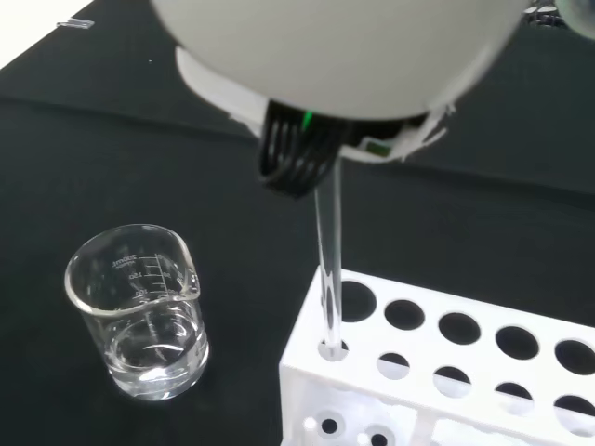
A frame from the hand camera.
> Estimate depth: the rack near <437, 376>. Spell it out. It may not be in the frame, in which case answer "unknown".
twenty-nine centimetres
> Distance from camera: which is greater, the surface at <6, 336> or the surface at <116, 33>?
the surface at <116, 33>
